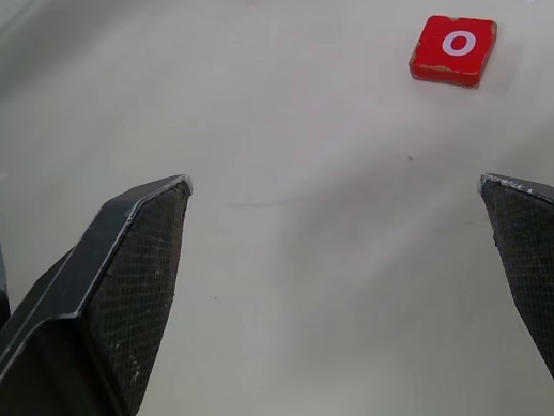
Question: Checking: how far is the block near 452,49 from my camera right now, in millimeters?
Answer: 180 mm

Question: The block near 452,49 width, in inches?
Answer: 1.2 in

